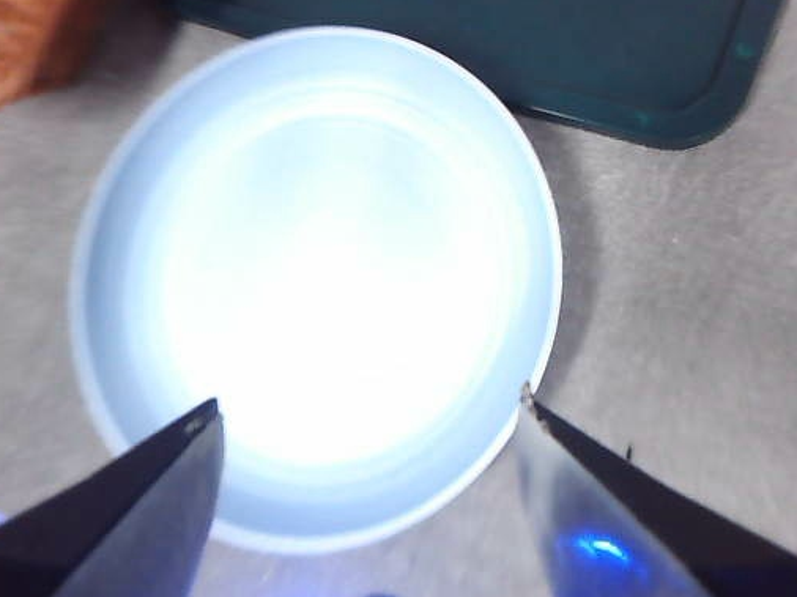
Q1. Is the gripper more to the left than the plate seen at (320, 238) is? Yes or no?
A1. no

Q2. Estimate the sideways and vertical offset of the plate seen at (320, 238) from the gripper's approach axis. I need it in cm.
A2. left: 2.2 cm; down: 2.0 cm

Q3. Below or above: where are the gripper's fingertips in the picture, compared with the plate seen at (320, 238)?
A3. below

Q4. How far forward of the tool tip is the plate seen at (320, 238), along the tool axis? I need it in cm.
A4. 18.2 cm

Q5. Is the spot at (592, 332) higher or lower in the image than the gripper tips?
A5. higher

